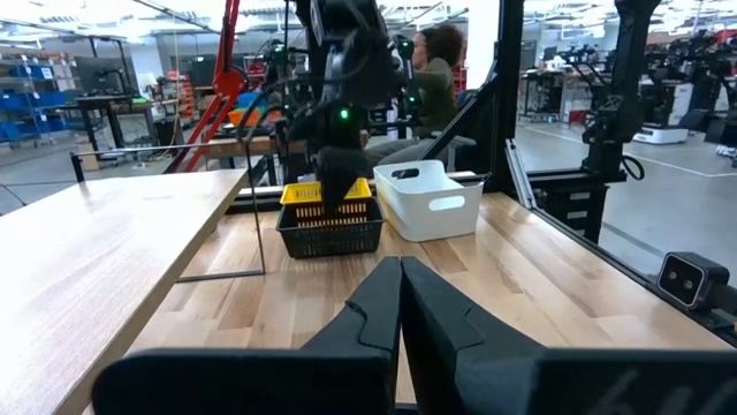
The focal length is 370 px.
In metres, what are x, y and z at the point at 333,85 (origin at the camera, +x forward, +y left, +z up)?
(0.457, 0.046, 0.153)

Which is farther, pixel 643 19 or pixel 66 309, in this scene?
pixel 643 19

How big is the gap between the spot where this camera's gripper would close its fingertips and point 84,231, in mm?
309

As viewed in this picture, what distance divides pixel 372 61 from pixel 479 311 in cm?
41.0

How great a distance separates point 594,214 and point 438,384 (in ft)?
3.00

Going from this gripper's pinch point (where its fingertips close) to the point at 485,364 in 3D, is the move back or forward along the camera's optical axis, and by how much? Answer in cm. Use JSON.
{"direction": "back", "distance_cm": 5.9}

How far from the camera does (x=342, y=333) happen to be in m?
0.06

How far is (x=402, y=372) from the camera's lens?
1.102 ft

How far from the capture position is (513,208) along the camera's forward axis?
2.272 feet

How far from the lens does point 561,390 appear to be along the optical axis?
3.6cm

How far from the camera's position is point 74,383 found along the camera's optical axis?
0.481ft

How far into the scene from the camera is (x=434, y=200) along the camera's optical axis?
56.1 cm

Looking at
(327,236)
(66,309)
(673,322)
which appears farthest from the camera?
(327,236)

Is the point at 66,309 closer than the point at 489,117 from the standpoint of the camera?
Yes

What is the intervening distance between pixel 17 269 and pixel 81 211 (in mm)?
120

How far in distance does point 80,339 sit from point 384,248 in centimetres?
42.4

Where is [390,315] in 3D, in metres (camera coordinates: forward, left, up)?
(0.069, -0.004, -0.019)

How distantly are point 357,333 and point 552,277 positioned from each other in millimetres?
470

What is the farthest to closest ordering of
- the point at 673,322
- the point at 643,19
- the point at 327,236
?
1. the point at 643,19
2. the point at 327,236
3. the point at 673,322

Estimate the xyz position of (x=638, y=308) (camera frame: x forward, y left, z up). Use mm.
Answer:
(401, -291, -106)

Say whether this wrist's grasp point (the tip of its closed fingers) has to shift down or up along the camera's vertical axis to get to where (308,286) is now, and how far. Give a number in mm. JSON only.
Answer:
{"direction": "down", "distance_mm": 78}

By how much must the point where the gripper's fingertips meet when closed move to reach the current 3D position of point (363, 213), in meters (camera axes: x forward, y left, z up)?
(0.535, 0.023, 0.014)

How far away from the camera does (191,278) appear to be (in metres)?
0.52

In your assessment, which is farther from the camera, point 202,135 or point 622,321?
point 202,135

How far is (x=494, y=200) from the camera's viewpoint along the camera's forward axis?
738 millimetres

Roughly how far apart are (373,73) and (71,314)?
0.37m

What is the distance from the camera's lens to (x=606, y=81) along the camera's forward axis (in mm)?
788
